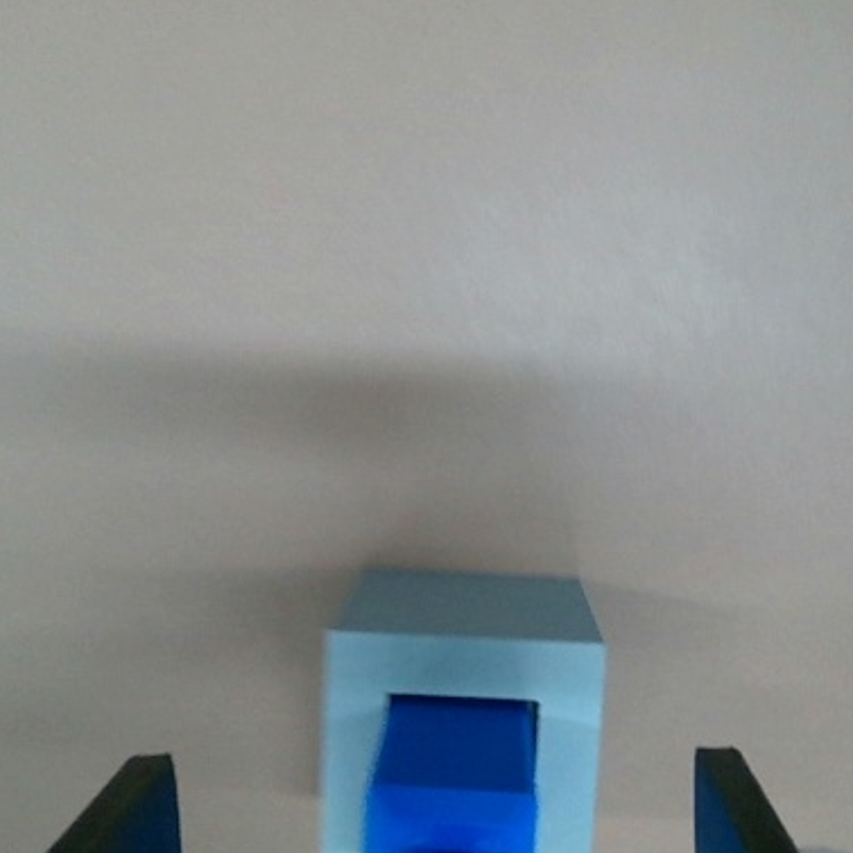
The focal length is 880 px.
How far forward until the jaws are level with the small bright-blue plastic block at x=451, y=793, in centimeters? 6.8
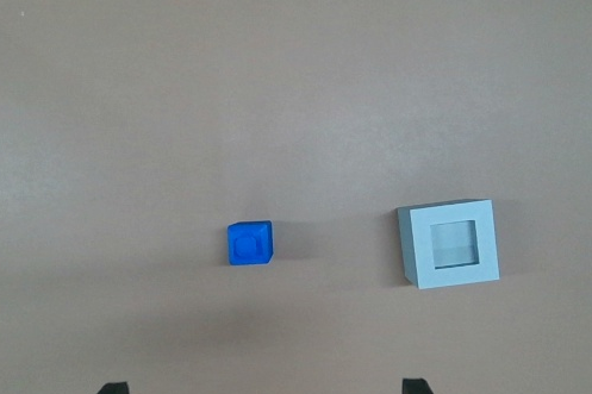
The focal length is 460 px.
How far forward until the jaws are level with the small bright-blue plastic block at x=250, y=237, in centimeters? 36.7
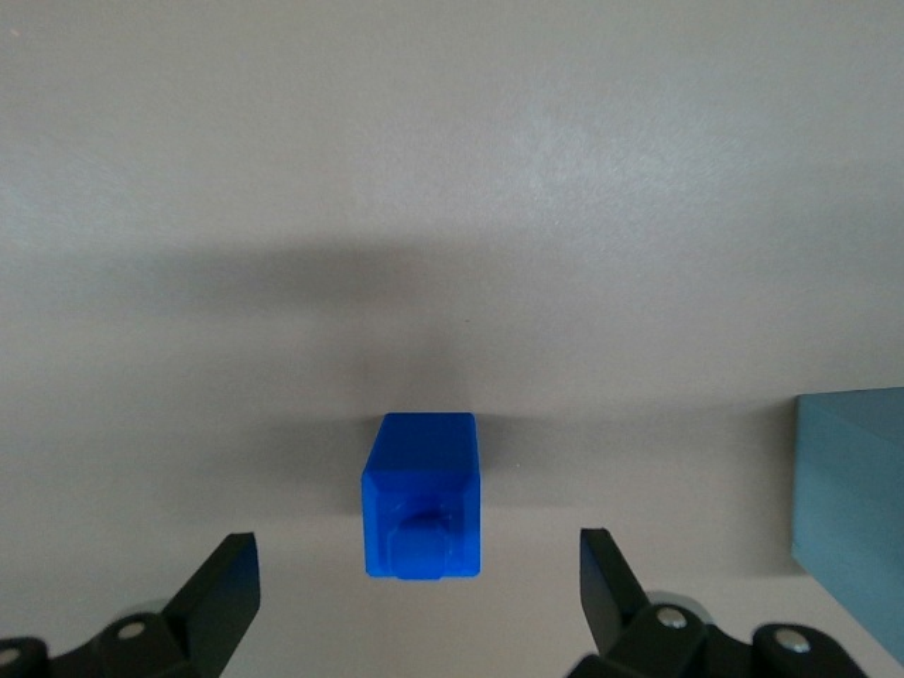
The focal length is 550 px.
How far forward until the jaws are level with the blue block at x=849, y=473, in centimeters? 7.7
